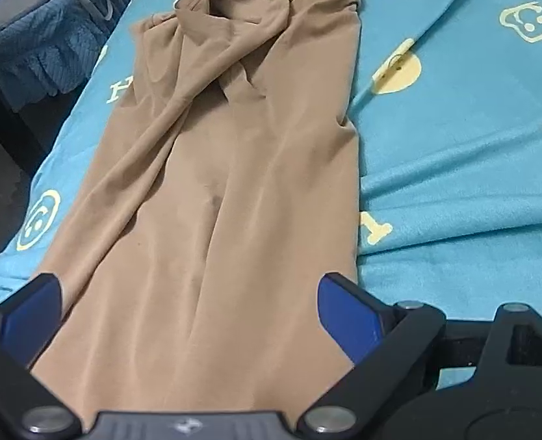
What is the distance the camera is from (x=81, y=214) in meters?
0.423

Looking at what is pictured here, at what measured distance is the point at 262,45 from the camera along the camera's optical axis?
476 mm

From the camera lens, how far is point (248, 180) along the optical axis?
0.349 metres

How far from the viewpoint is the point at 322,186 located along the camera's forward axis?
331 mm

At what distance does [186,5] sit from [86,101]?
0.215m

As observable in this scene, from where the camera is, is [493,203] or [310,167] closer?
[493,203]

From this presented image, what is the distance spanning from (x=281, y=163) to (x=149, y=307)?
13.6cm

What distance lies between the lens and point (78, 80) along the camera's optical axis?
1.109 metres

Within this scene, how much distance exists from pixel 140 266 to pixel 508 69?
37.2cm

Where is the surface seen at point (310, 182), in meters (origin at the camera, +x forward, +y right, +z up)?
(0.333, 0.028, 0.026)

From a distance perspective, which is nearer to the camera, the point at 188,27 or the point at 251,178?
the point at 251,178

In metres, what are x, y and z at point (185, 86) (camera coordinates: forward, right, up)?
(0.450, -0.081, 0.129)

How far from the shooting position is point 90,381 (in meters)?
0.288

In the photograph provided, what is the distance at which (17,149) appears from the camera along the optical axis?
95.2cm

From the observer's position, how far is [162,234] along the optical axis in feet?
1.196

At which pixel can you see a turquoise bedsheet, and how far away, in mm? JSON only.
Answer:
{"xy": [508, 153], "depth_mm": 327}

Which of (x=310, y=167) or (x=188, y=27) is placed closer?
(x=310, y=167)

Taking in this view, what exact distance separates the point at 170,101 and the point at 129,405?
0.962 ft
